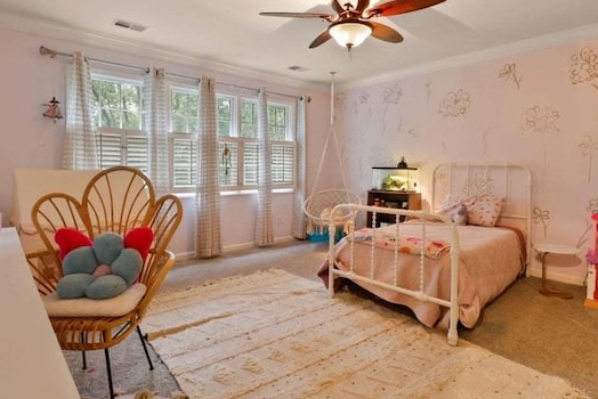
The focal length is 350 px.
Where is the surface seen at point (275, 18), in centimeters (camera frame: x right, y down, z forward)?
(-21, -159, 299)

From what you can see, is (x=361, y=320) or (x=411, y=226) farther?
(x=411, y=226)

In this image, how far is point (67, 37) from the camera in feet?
10.6

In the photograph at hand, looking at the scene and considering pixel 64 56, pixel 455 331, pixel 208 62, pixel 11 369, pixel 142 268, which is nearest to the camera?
pixel 11 369

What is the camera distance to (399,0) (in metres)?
2.11

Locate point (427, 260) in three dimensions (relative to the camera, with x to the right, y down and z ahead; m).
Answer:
(0.89, 0.42, 2.49)

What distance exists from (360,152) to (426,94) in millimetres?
1269

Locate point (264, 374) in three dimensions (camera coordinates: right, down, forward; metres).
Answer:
(-0.19, 0.93, 1.89)

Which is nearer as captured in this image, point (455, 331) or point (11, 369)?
point (11, 369)

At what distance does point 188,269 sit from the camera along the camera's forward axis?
12.4 feet

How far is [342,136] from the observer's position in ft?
18.3

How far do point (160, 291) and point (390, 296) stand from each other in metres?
1.96

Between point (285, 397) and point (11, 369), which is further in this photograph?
point (285, 397)

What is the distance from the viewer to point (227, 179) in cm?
456

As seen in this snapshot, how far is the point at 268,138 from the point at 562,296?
3.58 metres

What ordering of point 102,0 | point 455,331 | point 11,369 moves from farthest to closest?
1. point 102,0
2. point 455,331
3. point 11,369

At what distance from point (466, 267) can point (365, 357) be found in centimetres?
96

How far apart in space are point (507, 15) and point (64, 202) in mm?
3985

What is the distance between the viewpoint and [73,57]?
3.22m

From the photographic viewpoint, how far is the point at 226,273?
145 inches

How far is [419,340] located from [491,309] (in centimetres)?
92

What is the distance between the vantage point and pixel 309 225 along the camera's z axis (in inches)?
208

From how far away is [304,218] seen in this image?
5.34 meters
